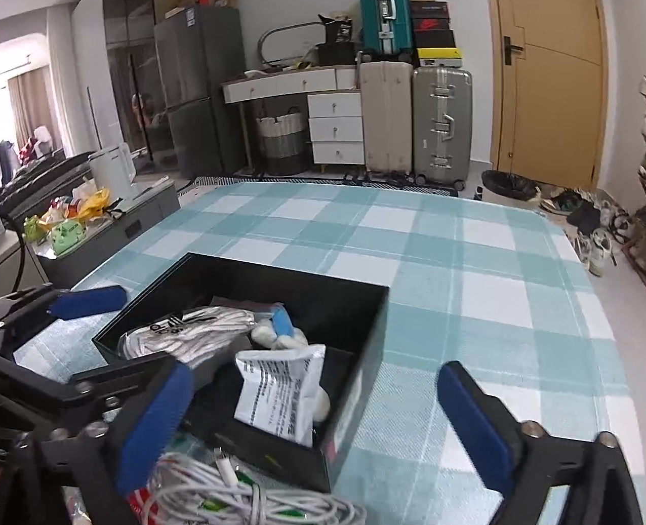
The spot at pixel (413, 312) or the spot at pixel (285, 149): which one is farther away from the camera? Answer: The spot at pixel (285, 149)
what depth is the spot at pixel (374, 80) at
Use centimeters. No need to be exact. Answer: Around 154 centimeters
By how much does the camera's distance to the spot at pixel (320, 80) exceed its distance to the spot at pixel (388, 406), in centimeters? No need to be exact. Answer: Around 146 centimeters
